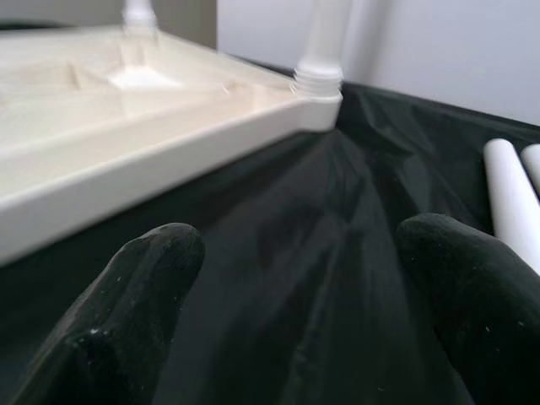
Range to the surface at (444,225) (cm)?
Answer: ~8.6 centimeters
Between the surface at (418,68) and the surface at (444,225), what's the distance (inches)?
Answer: ~15.9 inches
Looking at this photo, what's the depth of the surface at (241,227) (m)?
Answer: ~0.230 meters
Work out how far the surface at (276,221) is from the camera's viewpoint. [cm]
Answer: ~23.9 centimeters
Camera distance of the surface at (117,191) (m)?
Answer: ~0.225 meters
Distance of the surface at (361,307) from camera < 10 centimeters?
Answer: no
